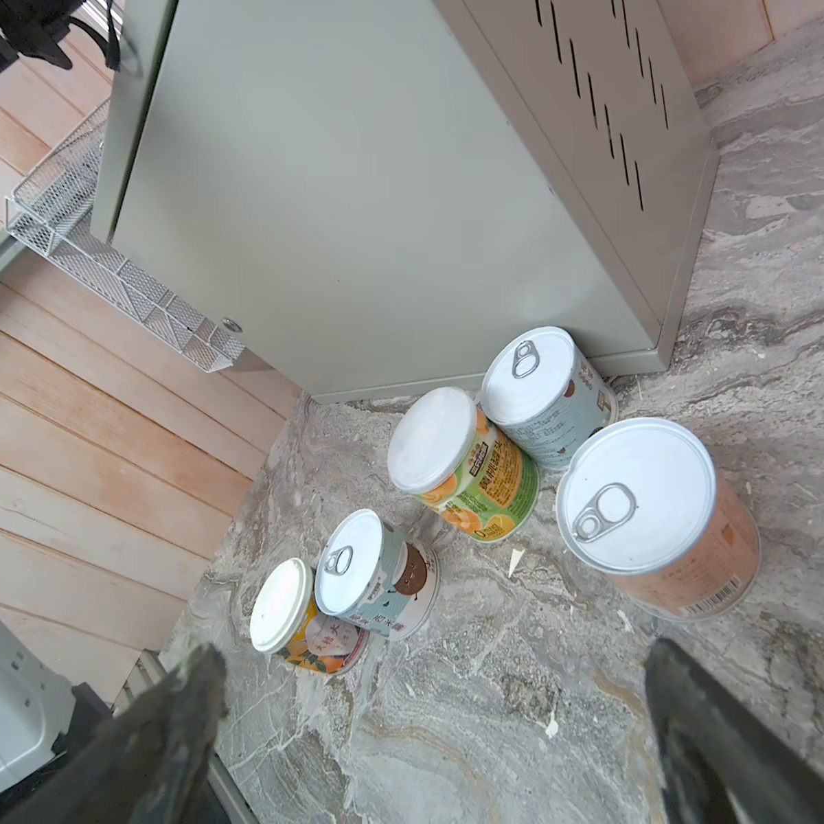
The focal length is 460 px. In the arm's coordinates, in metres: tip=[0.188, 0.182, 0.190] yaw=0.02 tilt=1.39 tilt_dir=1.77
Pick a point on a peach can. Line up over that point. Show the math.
Peach can: pixel (656, 522)
Spot straight below the gripper: (733, 806)
Error right in the picture ~ 0.027 m, after correcting for the viewing angle (in raw pixels, the point is left of the landing spot)
Error up in the picture ~ 0.080 m
Picture right, in the arm's axes = (cos(yaw), sin(yaw)) = (cos(0.02), sin(0.02)) = (1.000, 0.020)
Picture up, in the arm's axes = (-sin(yaw), cos(yaw)) = (-0.020, 1.000)
Move = error right * picture right + error up * picture up = 0.027 * (1.000, 0.020) + 0.080 * (-0.020, 1.000) = (0.025, 0.081) m
Target = tip + move = (0.188, 0.182) + (0.025, 0.081) = (0.213, 0.263) m
Length of the move = sqrt(0.025**2 + 0.081**2) = 0.085 m
Lined up to begin with (within 0.02 m)? 0.085 >= 0.02, so no
